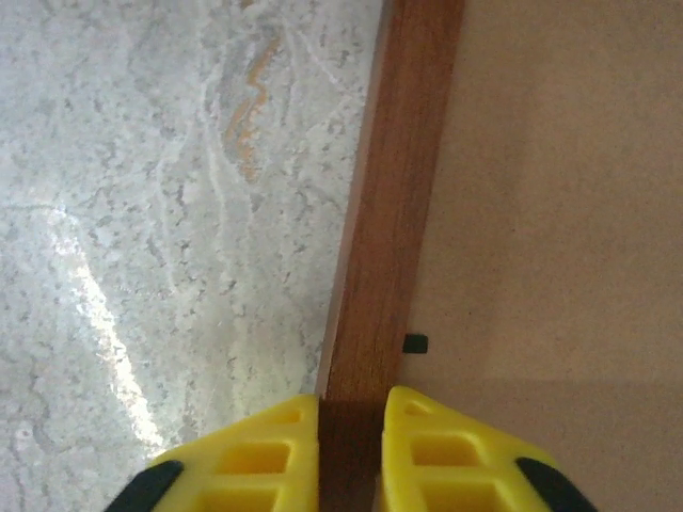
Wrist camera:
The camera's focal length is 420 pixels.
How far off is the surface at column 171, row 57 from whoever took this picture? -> About 9.2cm from the camera.
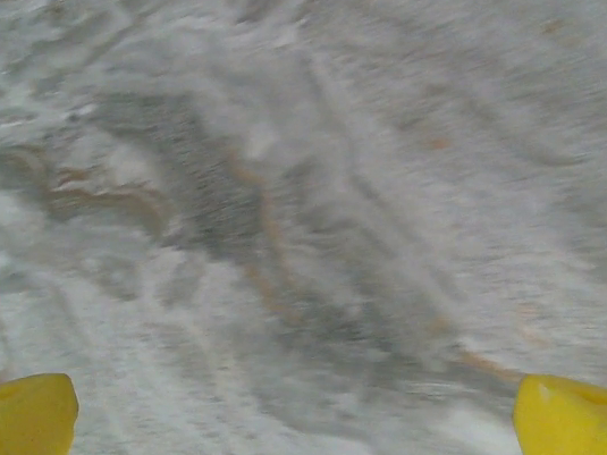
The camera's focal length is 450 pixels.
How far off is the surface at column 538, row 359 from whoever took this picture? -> About 15.8cm from the camera.
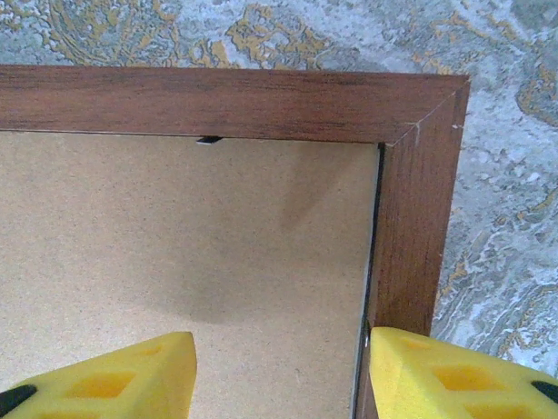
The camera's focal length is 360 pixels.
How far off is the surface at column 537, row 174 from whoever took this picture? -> About 9.4cm from the camera.
